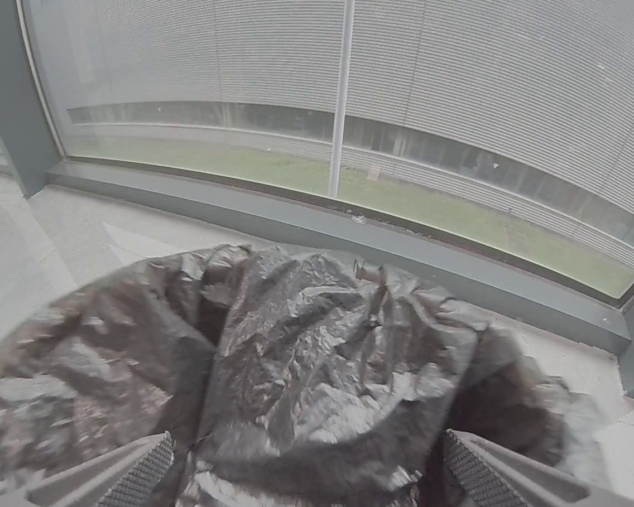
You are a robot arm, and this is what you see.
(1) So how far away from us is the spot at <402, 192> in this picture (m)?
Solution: 0.447 meters.
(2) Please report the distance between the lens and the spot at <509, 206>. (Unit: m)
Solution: 0.390 meters.
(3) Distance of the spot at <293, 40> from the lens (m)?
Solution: 0.371 meters.
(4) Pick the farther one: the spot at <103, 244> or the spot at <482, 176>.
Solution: The spot at <103, 244>.
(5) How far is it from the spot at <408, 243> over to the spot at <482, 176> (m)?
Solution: 0.147 meters.
